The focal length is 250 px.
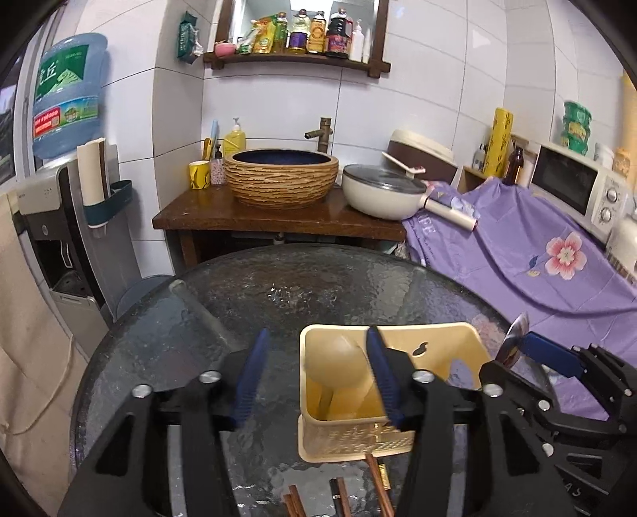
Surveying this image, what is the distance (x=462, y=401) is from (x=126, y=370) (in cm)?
37.8

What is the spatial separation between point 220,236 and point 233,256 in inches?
18.32

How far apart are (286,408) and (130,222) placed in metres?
0.835

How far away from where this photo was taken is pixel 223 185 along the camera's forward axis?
890 millimetres

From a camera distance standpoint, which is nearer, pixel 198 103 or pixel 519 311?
pixel 519 311

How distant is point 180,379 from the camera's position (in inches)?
10.12

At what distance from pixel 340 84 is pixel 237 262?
2.846 feet

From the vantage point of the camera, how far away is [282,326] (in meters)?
0.360

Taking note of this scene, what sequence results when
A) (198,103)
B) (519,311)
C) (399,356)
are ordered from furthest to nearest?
(198,103), (519,311), (399,356)

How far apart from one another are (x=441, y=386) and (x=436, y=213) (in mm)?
722

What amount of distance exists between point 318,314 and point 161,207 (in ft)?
2.170

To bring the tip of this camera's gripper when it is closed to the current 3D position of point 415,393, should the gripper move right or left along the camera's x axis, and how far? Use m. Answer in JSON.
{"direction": "right", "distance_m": 0.033}

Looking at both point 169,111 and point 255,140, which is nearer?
point 169,111

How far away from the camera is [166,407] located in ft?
0.193

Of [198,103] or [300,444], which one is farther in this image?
[198,103]

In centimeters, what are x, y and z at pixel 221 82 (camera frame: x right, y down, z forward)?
(-41.0, -79.1, 75.8)

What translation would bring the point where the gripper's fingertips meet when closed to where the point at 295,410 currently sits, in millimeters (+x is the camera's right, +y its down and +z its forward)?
(-27, 133, 121)

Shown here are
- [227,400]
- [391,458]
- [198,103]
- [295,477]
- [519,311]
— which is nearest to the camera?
[227,400]

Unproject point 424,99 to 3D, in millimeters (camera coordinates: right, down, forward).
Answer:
(489, -769, 845)

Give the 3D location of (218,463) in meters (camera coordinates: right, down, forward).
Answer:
(-0.024, 0.047, 0.041)

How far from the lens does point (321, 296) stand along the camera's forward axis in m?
0.428

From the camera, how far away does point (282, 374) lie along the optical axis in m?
0.291

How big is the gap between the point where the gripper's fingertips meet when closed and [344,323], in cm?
25.7

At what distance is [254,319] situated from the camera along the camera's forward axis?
1.194ft

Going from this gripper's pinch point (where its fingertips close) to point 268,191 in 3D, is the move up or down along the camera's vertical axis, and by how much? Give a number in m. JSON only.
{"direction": "up", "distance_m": 0.249}

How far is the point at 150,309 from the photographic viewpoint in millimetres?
342

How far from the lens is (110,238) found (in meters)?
0.582
